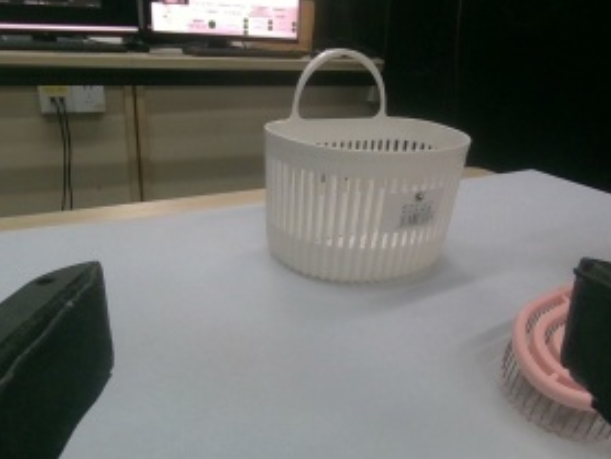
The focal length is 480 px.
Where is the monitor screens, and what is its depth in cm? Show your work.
Location: (223, 9)
Edges: (150, 13), (297, 13)
Span in the image = 297 - 150 = 147 px
Physical span ≈ 56.4 cm
Distance = focal length × physical span / span in the image = 480 × 56.4 / 147 = 184.2 cm
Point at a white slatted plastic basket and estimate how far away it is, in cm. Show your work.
Location: (365, 198)
Edges: (264, 146), (455, 195)
Span in the image = √((455 - 264)² + (195 - 146)²) = 197 px
Physical span ≈ 14.5 cm
Distance = focal length × physical span / span in the image = 480 × 14.5 / 197 = 35.3 cm
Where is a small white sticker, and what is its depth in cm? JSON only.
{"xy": [416, 211], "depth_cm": 33.4}
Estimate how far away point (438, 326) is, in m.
0.312
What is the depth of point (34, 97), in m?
1.296
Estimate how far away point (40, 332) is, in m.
0.068
